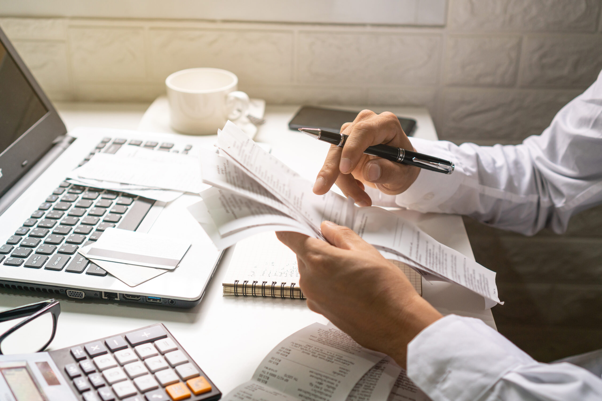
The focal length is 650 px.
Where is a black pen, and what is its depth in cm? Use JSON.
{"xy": [385, 152], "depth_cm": 60.3}
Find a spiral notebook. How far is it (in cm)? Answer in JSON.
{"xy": [274, 269], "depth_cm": 56.7}
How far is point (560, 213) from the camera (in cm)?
69.4
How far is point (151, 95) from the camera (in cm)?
91.4
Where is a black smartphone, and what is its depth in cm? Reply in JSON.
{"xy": [334, 119], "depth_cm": 82.6}
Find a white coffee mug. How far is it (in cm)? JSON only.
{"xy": [204, 100], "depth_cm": 76.5}
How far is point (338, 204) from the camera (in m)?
0.575
